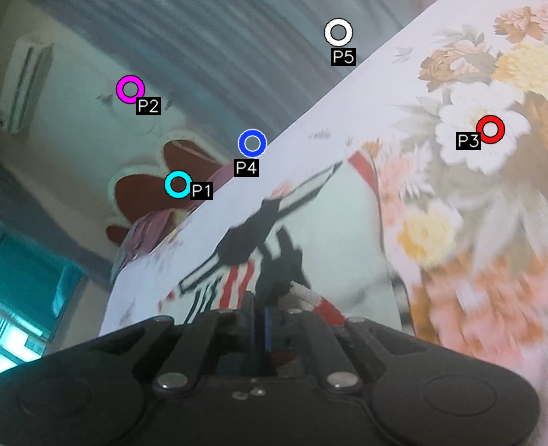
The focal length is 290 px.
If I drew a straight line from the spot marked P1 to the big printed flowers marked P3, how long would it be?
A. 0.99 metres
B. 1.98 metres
B
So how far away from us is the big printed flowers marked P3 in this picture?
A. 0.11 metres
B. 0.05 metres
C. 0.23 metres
C
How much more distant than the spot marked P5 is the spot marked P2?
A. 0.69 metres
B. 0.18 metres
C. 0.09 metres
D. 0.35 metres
D
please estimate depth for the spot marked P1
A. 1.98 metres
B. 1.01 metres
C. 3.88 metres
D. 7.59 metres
A
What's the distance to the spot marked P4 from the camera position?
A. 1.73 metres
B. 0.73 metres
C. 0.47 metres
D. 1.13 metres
A
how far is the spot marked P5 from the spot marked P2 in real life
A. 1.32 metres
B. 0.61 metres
A
